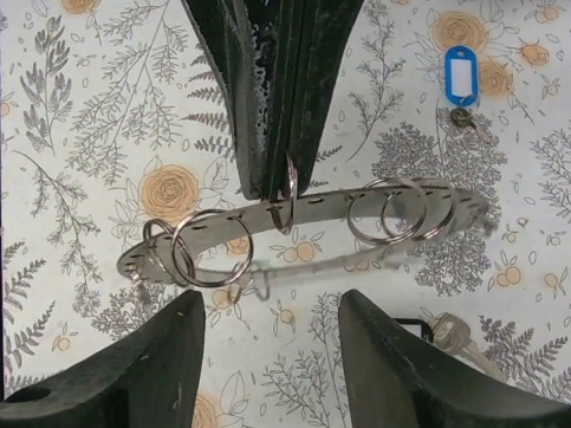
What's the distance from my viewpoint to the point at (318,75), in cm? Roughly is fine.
11
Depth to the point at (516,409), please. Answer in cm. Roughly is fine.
6
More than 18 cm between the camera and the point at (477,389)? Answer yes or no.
No
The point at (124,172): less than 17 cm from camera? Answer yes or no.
No
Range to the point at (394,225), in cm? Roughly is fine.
33
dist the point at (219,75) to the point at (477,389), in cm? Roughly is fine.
10
